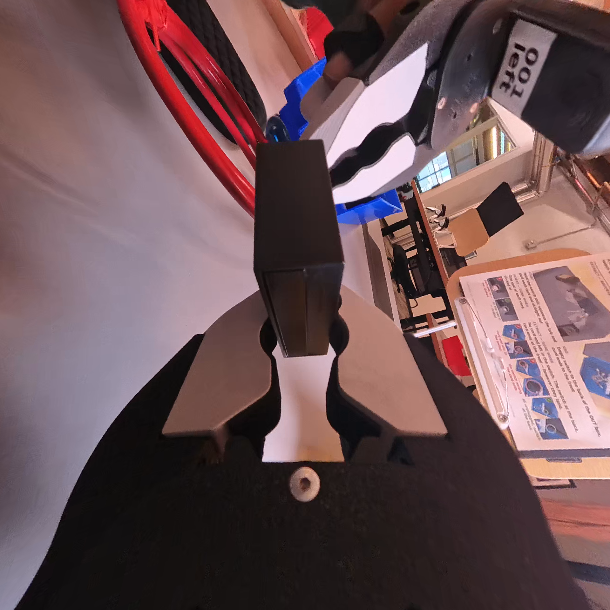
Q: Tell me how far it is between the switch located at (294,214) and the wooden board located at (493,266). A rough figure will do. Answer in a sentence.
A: The distance of the switch located at (294,214) from the wooden board located at (493,266) is about 53 centimeters.
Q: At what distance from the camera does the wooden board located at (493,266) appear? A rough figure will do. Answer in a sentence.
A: In this image, the depth of the wooden board located at (493,266) is roughly 47 centimeters.
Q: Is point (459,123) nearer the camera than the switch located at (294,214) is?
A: no
